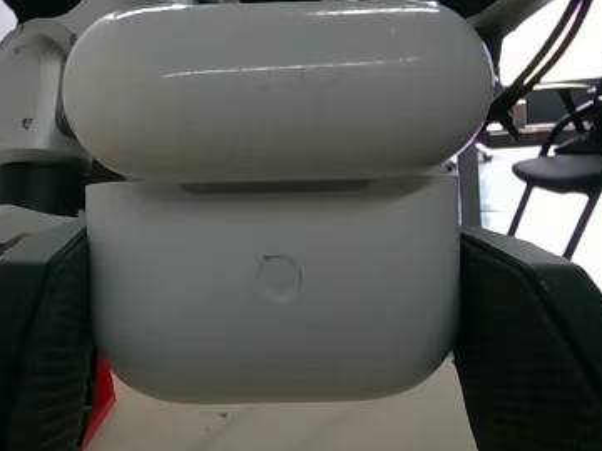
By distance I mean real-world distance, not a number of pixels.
Tell me how far it is between the point at (352, 344) and the point at (464, 132).
3.0 centimetres.

Depth of the point at (203, 52) from the viewer?
7.5 centimetres.

Need depth of the point at (397, 268) from the camera.
8.5 centimetres.

Quick one: depth of the point at (352, 344)?
8.5 centimetres.

what depth is the point at (413, 344) at
8.7 centimetres.

